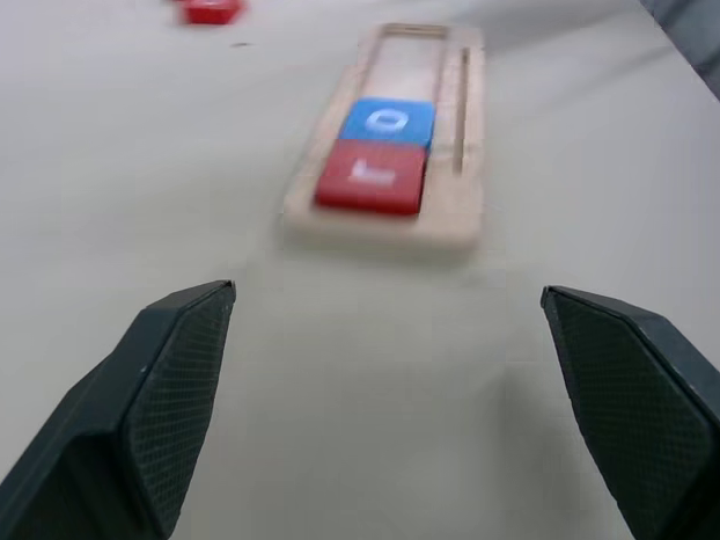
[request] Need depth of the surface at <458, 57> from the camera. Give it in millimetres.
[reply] Estimated at 210 millimetres.
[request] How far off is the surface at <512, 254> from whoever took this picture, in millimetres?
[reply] Close to 139 millimetres.
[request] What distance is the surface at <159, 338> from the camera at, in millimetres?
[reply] The depth is 68 millimetres.
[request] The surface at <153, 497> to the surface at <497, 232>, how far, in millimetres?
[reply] 120 millimetres
